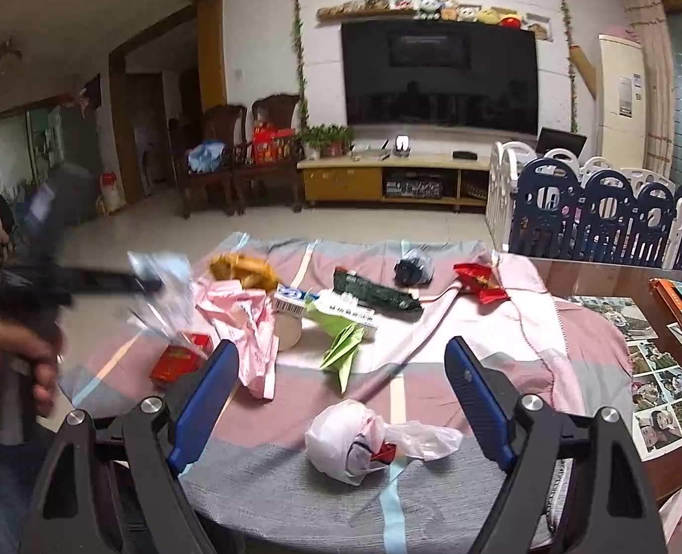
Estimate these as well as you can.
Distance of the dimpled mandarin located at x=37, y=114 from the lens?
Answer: Not visible
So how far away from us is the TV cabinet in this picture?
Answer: 2.197m
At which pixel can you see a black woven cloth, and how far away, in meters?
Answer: Not visible
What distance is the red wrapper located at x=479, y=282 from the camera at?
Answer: 0.421m
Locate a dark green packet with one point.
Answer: x=378, y=294
